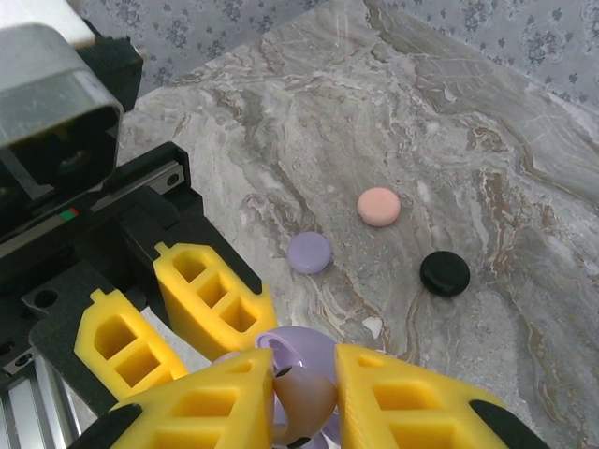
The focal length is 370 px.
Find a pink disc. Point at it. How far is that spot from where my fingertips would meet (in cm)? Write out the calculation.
Where the fingertips would meet: at (305, 362), depth ≈ 9.4 cm
Pink disc: at (379, 206), depth ≈ 42.4 cm
Forward = object depth - fingertip depth = 42.4 - 9.4 = 33.0 cm
Right of the fingertips ≈ 8.9 cm
Down from the fingertips ≈ -5.6 cm
Straight-line distance = √(forward² + right² + down²) = √(33.0² + 8.9² + (-5.6)²) = 34.6 cm
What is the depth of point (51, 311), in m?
0.108
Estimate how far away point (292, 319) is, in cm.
38.5
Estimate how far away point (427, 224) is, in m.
0.424
